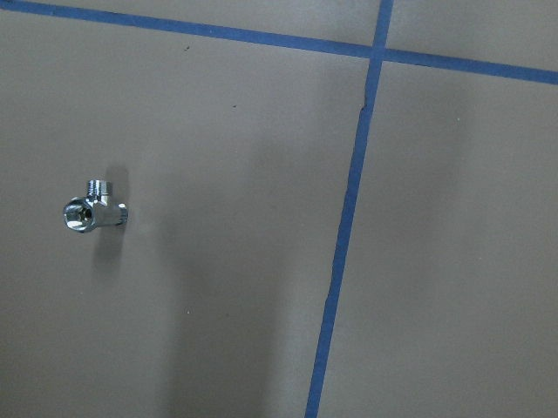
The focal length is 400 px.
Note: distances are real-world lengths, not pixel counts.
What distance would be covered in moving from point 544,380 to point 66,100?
1.533 feet

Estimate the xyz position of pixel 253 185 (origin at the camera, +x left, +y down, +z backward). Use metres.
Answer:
(0.023, -0.019, -0.344)

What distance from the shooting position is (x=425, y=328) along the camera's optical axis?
331 mm

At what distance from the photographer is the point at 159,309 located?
0.352 meters

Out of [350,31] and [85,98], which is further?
[85,98]

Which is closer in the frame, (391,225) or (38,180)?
(391,225)

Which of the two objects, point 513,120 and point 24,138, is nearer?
point 513,120

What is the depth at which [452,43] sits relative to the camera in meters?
0.327

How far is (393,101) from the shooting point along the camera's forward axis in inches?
13.06

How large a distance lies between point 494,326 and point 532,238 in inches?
3.03

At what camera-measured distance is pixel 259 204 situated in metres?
0.343

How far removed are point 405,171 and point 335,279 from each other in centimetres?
10.7

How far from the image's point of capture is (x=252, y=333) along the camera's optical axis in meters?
0.344

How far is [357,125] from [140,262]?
221mm

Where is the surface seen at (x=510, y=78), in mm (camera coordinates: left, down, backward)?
(-185, -104, -323)

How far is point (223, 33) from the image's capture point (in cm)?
34.5

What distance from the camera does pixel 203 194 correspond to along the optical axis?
0.348 m

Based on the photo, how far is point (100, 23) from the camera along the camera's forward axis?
35.6 centimetres

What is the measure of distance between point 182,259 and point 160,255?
20mm

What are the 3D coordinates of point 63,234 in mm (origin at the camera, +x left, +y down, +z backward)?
(194, 24, -361)

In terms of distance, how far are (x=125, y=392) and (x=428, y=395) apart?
260 millimetres
